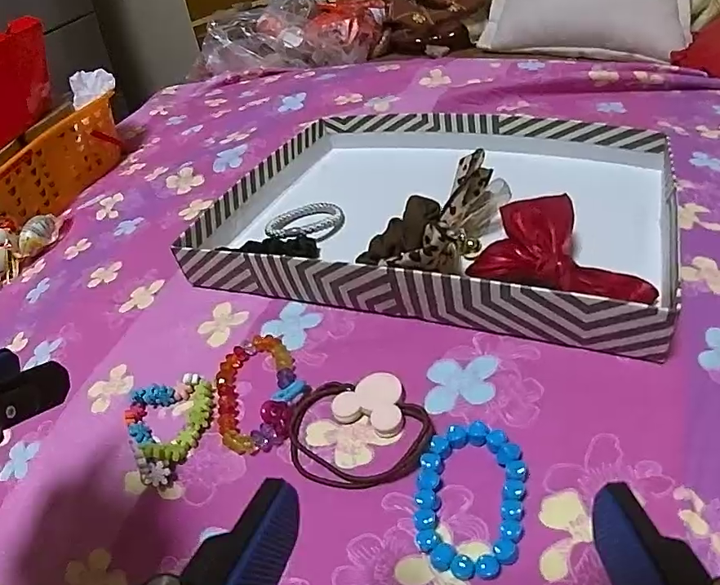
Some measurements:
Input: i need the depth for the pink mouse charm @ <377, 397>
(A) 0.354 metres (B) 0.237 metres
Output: B
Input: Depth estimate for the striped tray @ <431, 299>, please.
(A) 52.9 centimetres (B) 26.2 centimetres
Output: B
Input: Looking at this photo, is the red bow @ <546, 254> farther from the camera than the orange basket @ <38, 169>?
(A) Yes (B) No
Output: B
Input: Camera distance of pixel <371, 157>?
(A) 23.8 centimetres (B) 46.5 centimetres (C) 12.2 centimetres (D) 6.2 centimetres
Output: B
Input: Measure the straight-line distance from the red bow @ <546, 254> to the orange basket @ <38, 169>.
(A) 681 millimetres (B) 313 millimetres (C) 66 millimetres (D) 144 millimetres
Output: A
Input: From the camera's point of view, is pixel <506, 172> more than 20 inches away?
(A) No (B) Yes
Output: A
